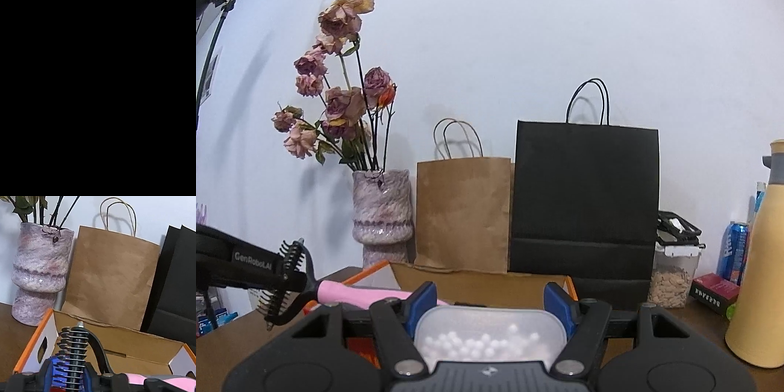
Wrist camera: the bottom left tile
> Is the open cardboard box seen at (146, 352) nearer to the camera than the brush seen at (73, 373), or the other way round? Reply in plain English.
I'd say the brush.
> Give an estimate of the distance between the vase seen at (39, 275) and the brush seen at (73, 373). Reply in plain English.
32.4 centimeters
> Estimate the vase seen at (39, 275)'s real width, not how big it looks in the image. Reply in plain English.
12.4 centimeters, roughly.
